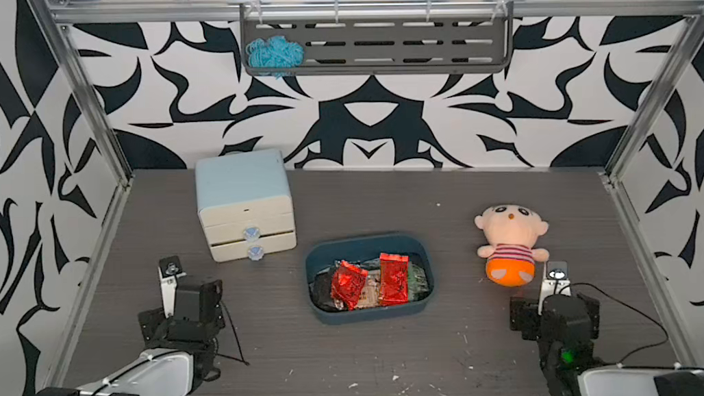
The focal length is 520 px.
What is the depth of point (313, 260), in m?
1.00
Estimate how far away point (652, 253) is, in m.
1.15
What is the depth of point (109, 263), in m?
1.07
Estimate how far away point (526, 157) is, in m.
1.25
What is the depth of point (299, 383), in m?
0.91
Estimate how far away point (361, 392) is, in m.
0.90
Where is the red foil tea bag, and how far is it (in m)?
(348, 281), 0.946 m
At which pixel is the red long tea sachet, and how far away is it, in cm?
(394, 269), 99.3 cm
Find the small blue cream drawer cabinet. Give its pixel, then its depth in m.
(244, 203), 0.967 m
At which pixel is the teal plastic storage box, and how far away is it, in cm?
(322, 253), 101.2 cm
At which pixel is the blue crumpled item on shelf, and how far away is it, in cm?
(277, 53), 92.0 cm
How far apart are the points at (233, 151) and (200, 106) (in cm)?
12.7
